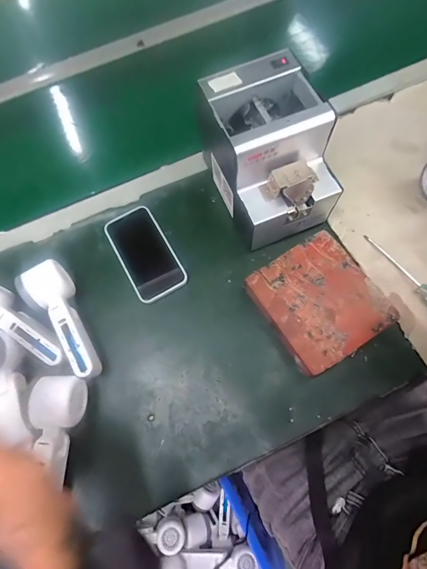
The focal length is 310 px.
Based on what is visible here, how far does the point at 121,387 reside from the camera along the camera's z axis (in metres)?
0.40

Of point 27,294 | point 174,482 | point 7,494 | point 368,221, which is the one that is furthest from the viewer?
point 368,221

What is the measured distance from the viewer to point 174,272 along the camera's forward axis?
0.43 m

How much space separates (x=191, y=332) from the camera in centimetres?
41.4

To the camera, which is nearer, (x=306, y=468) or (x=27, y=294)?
(x=27, y=294)

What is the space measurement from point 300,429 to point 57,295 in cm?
34.7

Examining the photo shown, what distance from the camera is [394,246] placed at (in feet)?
1.44

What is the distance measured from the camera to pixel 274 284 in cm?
38.9

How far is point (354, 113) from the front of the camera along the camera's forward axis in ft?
1.67

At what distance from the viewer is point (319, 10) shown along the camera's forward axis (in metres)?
0.80

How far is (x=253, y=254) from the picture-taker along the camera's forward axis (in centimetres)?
44.3

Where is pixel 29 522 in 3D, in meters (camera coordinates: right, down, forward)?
(-0.132, 0.171, 0.222)

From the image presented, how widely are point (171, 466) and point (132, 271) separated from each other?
0.830ft

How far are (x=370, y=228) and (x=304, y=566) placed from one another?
18.87 inches

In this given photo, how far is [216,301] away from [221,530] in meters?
0.57

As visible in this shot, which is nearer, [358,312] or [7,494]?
[7,494]

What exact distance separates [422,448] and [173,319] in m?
0.40

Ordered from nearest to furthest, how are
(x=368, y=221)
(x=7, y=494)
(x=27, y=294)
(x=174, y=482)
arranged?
1. (x=7, y=494)
2. (x=174, y=482)
3. (x=27, y=294)
4. (x=368, y=221)

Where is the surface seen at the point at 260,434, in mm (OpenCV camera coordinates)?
(55, 177, 365)

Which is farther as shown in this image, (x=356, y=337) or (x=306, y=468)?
(x=306, y=468)

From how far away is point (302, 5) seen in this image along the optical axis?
753 mm

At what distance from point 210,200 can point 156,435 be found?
33.9 cm

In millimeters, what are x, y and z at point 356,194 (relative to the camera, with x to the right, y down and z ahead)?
(213, -134, 459)
